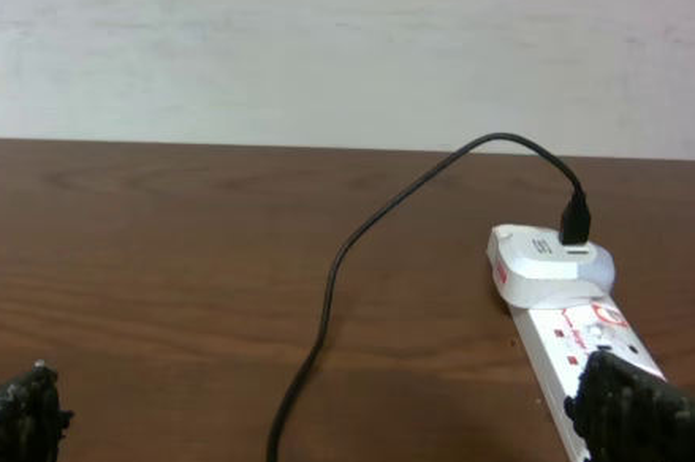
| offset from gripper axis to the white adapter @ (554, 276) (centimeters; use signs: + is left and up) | [-15.2, -8.9] |
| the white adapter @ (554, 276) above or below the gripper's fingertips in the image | above |
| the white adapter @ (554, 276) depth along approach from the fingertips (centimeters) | 20.4 |
